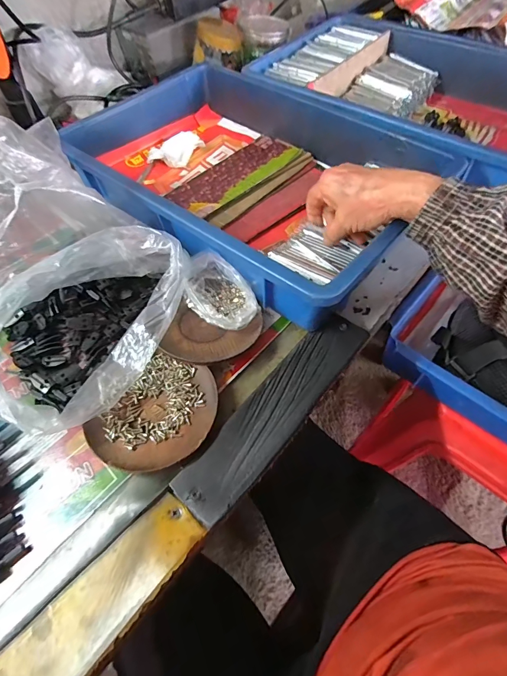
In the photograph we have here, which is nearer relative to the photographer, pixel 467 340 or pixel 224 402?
pixel 224 402

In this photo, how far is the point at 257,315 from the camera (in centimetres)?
36.1

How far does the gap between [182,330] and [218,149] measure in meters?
0.34

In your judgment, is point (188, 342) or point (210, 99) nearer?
point (188, 342)

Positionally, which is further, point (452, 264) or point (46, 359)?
point (46, 359)

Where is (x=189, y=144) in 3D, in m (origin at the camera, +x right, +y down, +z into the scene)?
(-0.096, -0.290, 0.527)

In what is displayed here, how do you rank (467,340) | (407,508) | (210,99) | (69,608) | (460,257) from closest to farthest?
(69,608) < (460,257) < (407,508) < (467,340) < (210,99)

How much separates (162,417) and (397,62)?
2.320ft

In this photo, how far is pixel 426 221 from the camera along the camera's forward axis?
11.59 inches

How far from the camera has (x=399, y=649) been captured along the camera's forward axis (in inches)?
10.61

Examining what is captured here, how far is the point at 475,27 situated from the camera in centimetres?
57.2

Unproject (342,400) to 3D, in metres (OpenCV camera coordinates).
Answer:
(0.255, 0.181, 1.007)

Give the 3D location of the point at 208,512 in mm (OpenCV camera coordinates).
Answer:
(-35, 134, 271)

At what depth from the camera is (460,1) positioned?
2.189ft

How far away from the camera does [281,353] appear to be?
1.153 ft

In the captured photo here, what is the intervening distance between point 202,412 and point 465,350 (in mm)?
362

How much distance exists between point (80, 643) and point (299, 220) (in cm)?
44.6

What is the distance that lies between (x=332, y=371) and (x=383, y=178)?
17.8 cm

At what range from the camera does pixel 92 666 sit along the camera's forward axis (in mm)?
229

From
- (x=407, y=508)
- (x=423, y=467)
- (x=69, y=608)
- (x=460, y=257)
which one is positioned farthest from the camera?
(x=423, y=467)

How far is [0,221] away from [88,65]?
39.7cm

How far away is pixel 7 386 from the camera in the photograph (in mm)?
332

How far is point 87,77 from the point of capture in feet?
1.77
